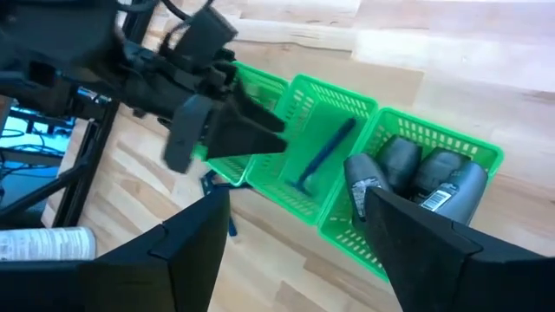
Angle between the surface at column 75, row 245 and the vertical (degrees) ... 17
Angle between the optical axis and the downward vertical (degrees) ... 33
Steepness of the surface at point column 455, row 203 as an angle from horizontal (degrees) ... 18
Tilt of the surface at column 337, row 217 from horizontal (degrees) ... 81
